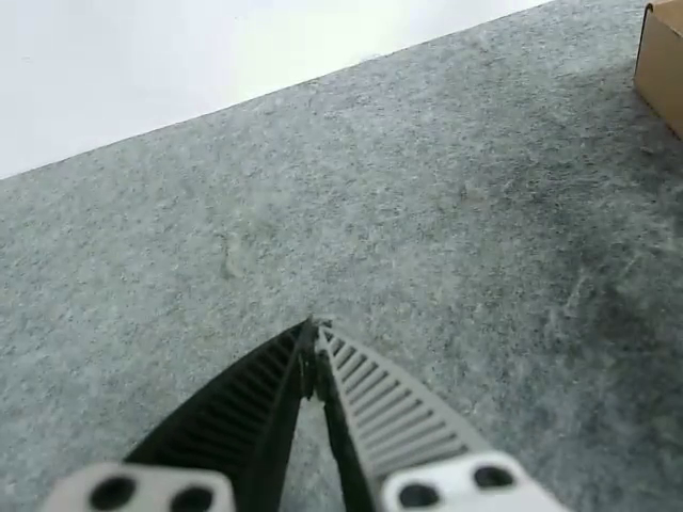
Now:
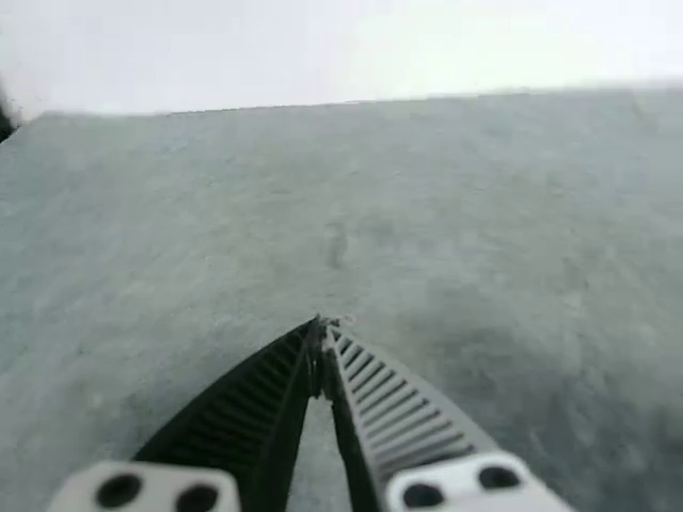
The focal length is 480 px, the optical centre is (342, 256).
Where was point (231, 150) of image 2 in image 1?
[107, 193]
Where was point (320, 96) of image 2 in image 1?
[186, 112]
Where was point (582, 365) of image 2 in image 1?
[470, 299]
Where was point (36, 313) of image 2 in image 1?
out of view
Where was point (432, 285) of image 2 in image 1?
[325, 266]
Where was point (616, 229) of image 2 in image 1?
[481, 162]
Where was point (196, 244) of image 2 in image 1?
[90, 298]
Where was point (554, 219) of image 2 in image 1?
[425, 169]
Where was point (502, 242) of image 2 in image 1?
[382, 205]
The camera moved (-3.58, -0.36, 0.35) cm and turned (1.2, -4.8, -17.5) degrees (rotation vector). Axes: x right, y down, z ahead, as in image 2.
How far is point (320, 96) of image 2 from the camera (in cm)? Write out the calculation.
In image 1: (186, 112)
Lens distortion: small
Without the rotation = (186, 112) rotated by (-1.2, 4.8, 17.5) degrees = (277, 92)
Disparity in x = 277 − 320 = -43 px
Pixels from centre = 277 − 342 = -65 px
Depth = (focal length × move right − pixels from centre × move ahead) ÷ disparity = (480 × (-3.58) − (-65) × 0.35) ÷ (-43) = (-1718.4 − (-22.75)) ÷ (-43) = -1695.65 ÷ (-43) = 39.4 cm
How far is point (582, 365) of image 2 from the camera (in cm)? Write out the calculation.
In image 1: (470, 299)
Lens distortion: small
Without the rotation = (470, 299) rotated by (-1.2, 4.8, 17.5) degrees = (493, 354)
Disparity in x = 493 − 582 = -89 px
Pixels from centre = 493 − 342 = 151 px
Depth = (focal length × move right − pixels from centre × move ahead) ÷ disparity = (480 × (-3.58) − 151 × 0.35) ÷ (-89) = (-1718.4 − 52.85) ÷ (-89) = -1771.25 ÷ (-89) = 19.9 cm
